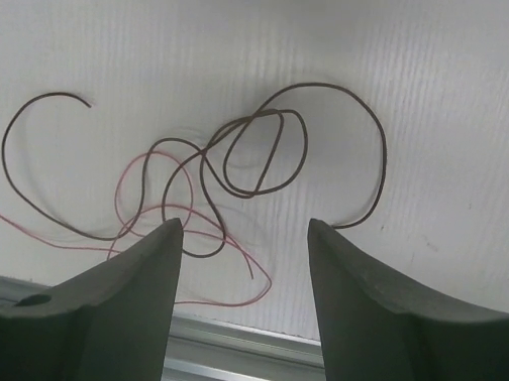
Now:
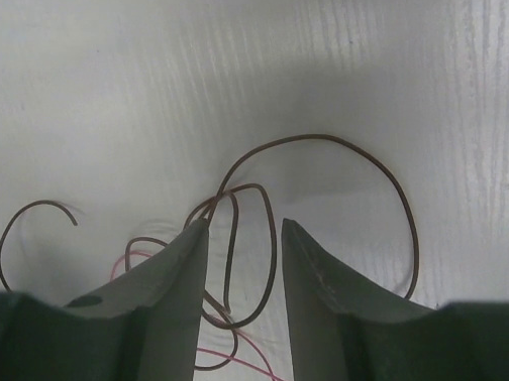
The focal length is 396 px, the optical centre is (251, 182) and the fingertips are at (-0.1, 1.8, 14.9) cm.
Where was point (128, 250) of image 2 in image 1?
[151, 150]
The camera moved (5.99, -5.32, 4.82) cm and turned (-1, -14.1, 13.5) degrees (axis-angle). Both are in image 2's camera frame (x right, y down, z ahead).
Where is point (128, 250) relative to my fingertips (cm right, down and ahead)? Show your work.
Match in image 1: (151, 150)
Lens distortion: small
Without the rotation = (151, 150) rotated by (1, 14.1, -13.5) degrees = (244, 156)
Shift in x = 244 − 128 = 116 px
Pixels from centre = 244 − 251 = -7 px
Depth = (focal length × move right − pixels from centre × move ahead) ÷ shift = (396 × 5.99 − (-7) × 4.82) ÷ 116 = (2372.04 − (-33.74)) ÷ 116 = 2405.78 ÷ 116 = 20.7 cm
Right of the camera = (x − centre x) × depth ÷ focal length = (128 − 251) × 20.7 ÷ 396 = -6.4 cm
Down from the camera = (y − centre y) × depth ÷ focal length = (250 − 182) × 20.7 ÷ 396 = 3.6 cm
Offset = (right, down, depth) − fingertips = (-6.4, 3.6, 20.7) − (-0.1, 1.8, 14.9) = (-6.3, 1.8, 5.8) cm
Would closing now pinch that exact spot? no
